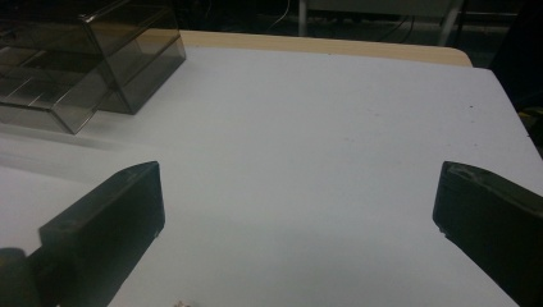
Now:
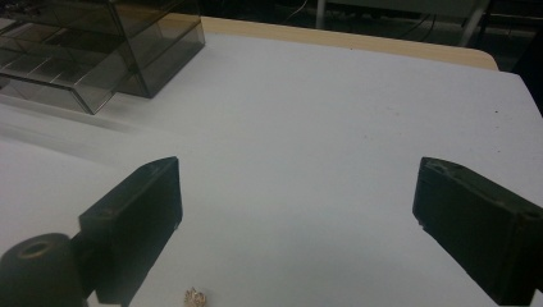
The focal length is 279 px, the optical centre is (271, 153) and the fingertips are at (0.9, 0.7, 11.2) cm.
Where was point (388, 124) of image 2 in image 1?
[371, 126]
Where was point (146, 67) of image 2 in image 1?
[127, 83]
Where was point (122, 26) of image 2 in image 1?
[99, 45]
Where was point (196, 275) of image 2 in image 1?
[183, 287]
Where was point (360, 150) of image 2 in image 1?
[344, 153]
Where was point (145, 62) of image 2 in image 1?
[125, 78]
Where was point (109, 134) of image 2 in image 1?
[92, 153]
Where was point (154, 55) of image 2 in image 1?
[134, 72]
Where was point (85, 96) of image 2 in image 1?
[65, 116]
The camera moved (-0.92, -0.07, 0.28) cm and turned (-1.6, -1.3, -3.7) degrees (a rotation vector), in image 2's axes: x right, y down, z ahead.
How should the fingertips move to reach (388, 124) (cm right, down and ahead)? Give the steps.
In image 1: (371, 126)
Lens distortion: small
Corrected for the turn = (371, 126) rotated by (1.6, 1.3, 3.7) degrees = (380, 125)
Shift in x = 380 - 388 = -8 px, too small to triangulate
Depth by eye ≈ 28.0 cm
Right of the camera ≈ 11.9 cm
Down from the camera ≈ -2.9 cm
From the fingertips = (right, down, depth) - fingertips = (11.9, -2.9, 28.0) - (0.9, 0.7, 11.2) = (11.0, -3.6, 16.8) cm
Is that point where the fingertips would close? no
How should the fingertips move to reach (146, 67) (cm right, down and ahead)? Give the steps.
In image 1: (127, 83)
Lens distortion: small
Corrected for the turn = (127, 83) rotated by (1.6, 1.3, 3.7) degrees = (139, 67)
Shift in x = 139 - 146 = -7 px, too small to triangulate
Depth by eye ≈ 29.2 cm
Right of the camera = (x - centre x) × depth / focal length = (146 - 271) × 29.2 / 279 = -13.1 cm
Down from the camera = (y - centre y) × depth / focal length = (67 - 153) × 29.2 / 279 = -9.0 cm
From the fingertips = (right, down, depth) - fingertips = (-13.1, -9.0, 29.2) - (0.9, 0.7, 11.2) = (-14.0, -9.7, 18.0) cm
Is that point where the fingertips would close? no
